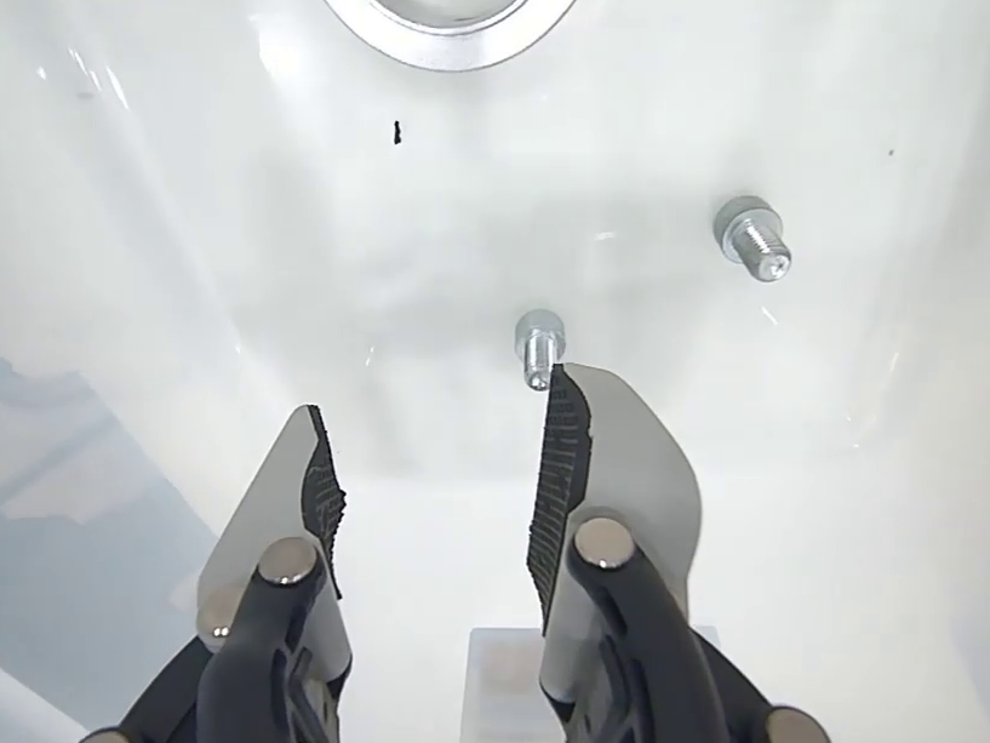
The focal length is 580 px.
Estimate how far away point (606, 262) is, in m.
0.132
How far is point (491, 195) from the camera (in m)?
0.125
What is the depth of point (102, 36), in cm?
11.1
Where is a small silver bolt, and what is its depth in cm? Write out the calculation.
Position in the image: (745, 228)
Opposite edges: (733, 261), (779, 215)
Size in pixels = sqrt((779 - 733)^2 + (261 - 215)^2) = 65 px
True size ≈ 1.3 cm
Distance from the camera = focal length * true size / size in pixels = 580 * 1.3 / 65 = 11.6 cm
